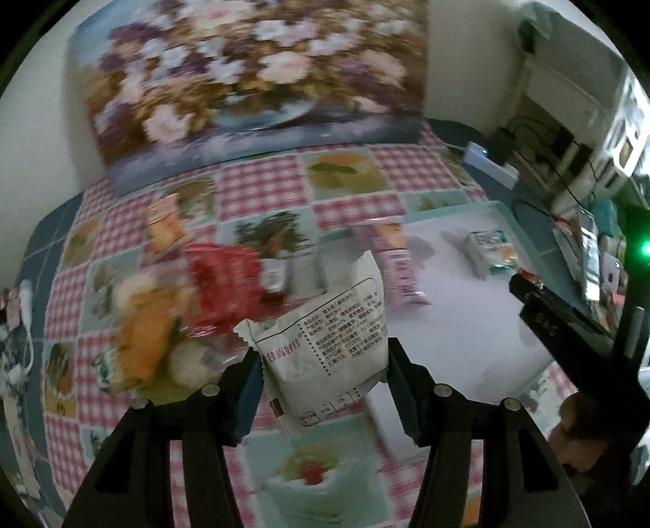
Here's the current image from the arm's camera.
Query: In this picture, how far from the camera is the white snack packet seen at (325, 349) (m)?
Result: 0.105
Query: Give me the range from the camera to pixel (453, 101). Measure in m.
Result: 0.425
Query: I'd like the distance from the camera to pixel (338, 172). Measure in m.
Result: 0.351
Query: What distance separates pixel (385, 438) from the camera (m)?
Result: 0.191
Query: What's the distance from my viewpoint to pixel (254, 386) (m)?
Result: 0.091
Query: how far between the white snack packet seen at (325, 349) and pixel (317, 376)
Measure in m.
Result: 0.012
